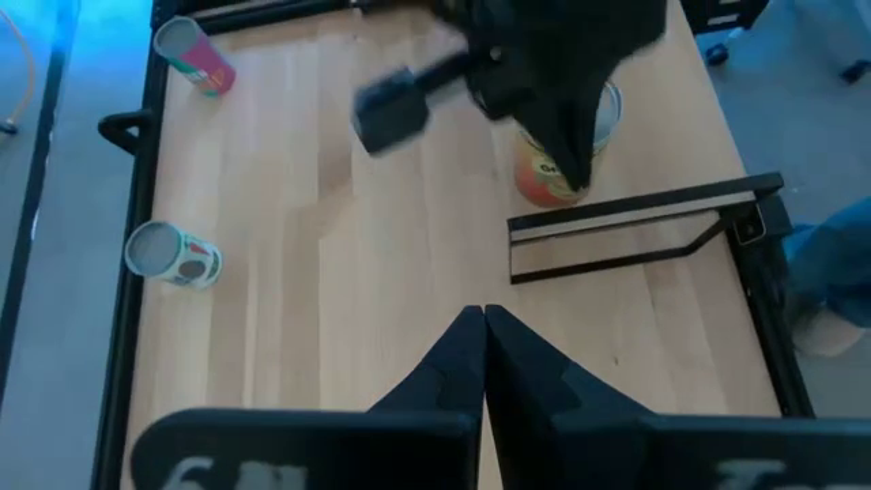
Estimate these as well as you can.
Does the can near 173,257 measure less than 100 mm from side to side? yes
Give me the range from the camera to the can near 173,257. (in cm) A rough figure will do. 49
